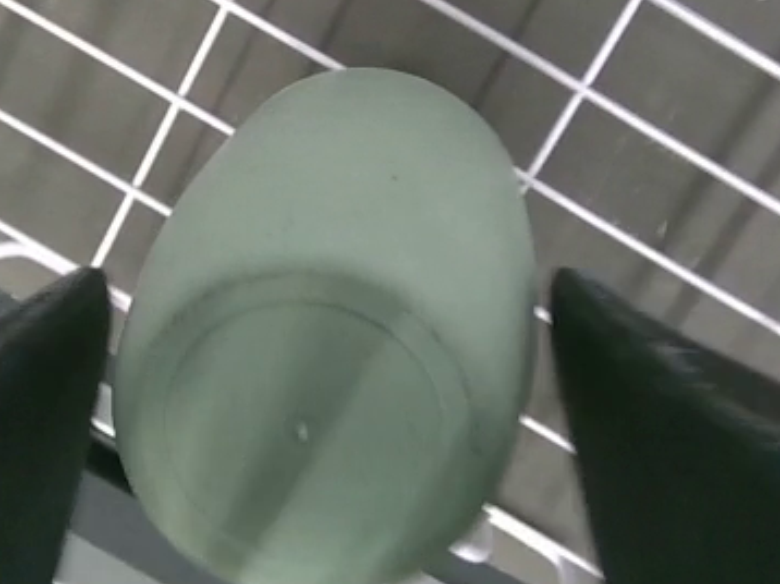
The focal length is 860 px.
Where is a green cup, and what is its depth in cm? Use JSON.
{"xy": [330, 343], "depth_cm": 10.3}
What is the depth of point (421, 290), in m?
0.10
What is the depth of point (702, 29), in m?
0.24
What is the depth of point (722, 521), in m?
0.08
